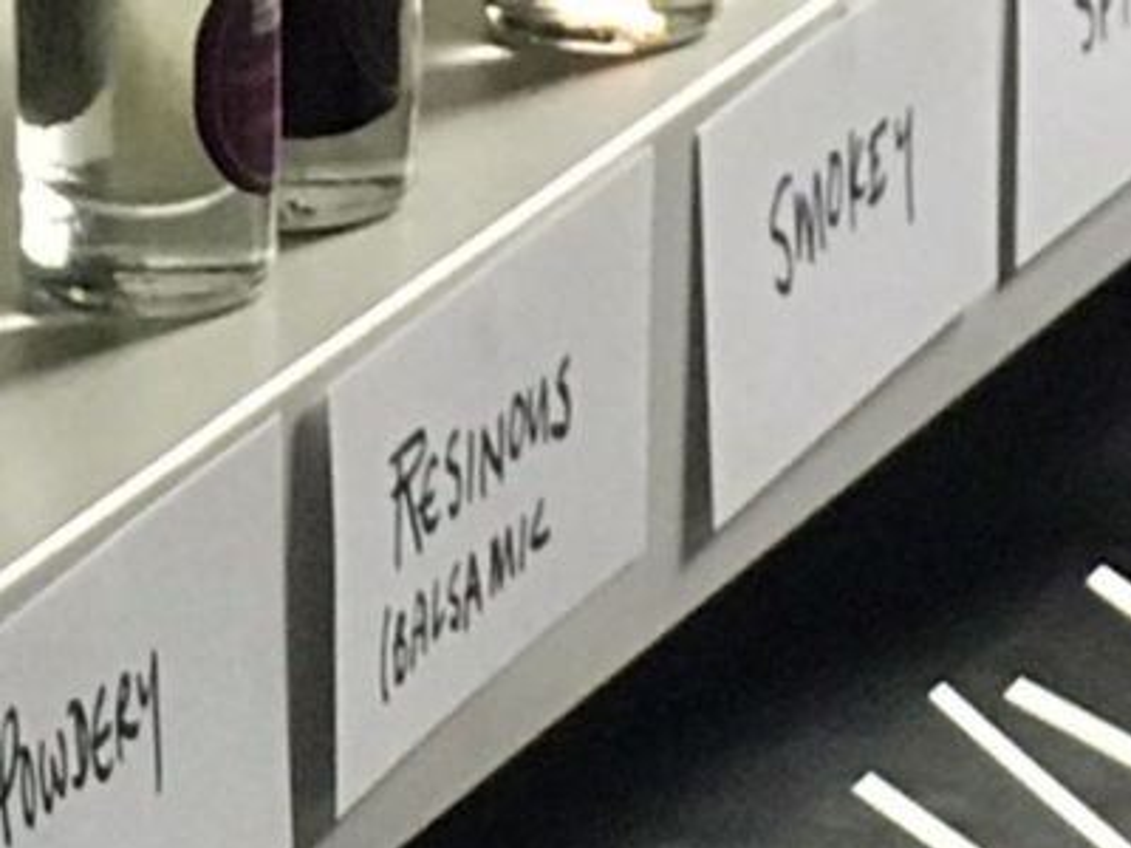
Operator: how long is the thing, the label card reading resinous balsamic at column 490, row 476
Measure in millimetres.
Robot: It measures roughly 65 mm.
